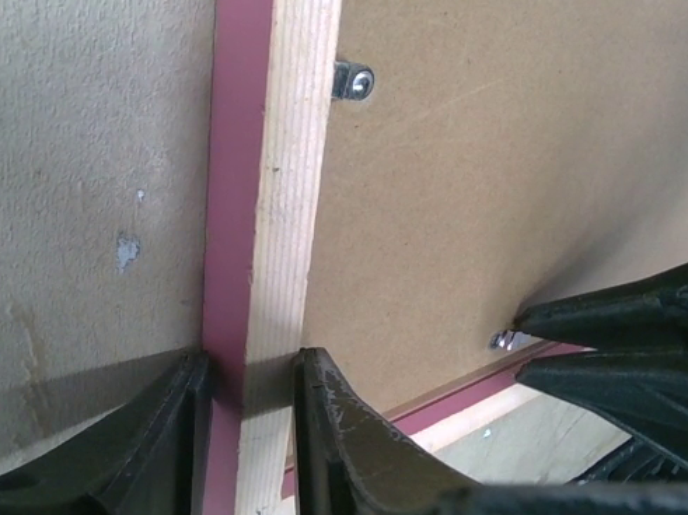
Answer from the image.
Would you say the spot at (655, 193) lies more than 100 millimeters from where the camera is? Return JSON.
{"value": true}

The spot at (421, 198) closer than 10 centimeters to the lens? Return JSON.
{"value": false}

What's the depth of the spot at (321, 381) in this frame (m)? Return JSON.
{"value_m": 0.116}

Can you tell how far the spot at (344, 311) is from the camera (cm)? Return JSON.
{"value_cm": 16.3}

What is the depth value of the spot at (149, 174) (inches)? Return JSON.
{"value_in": 4.7}

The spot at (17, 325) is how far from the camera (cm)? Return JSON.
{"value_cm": 11.4}

